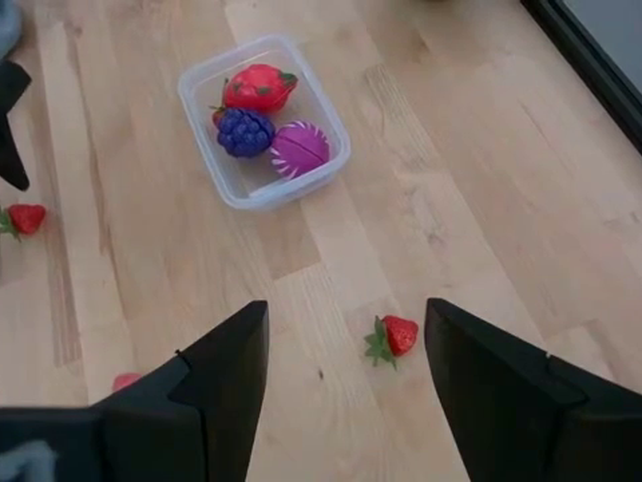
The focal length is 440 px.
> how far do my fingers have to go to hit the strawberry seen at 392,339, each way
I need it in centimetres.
5.7 cm right, 13.0 cm down, 19.2 cm forward
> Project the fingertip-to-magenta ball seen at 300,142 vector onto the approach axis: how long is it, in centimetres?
about 29.4 cm
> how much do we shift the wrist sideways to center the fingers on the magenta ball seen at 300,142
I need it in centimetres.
1.5 cm left
